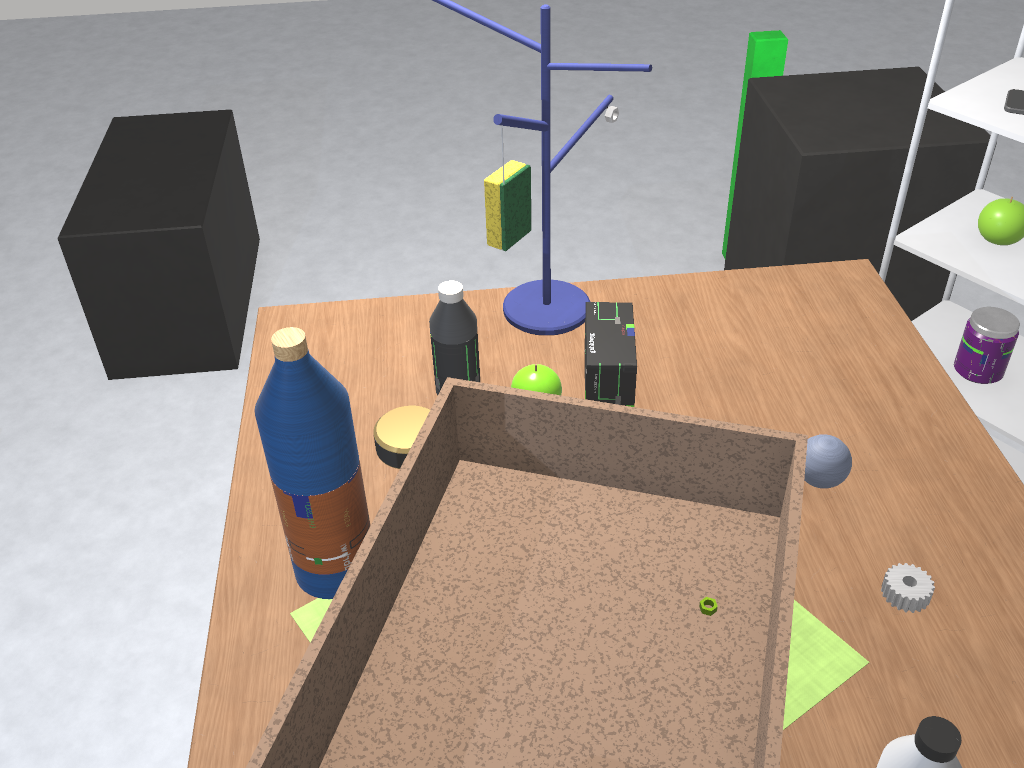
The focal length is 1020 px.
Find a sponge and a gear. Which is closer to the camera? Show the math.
Sponge: pixel (508, 205), depth ~ 127.1 cm
Gear: pixel (907, 587), depth ~ 103.7 cm
Compare the depths: 103.7 < 127.1
Closer to the camera: gear
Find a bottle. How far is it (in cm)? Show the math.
Pixel: (312, 464)
Endpoints: (269, 472), (357, 451)
Size in pixels = sqrt((357 - 269)**2 + (472 - 451)**2) = 90 px
Actual size ~ 8.5 cm
Depth = focal length * actual size / size in pixels = 1020 * 8.5 / 90 = 96.3 cm
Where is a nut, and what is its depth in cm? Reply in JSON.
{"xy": [706, 609], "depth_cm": 103.3}
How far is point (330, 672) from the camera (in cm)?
91.0
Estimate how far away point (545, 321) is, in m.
1.42
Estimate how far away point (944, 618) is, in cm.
103.1
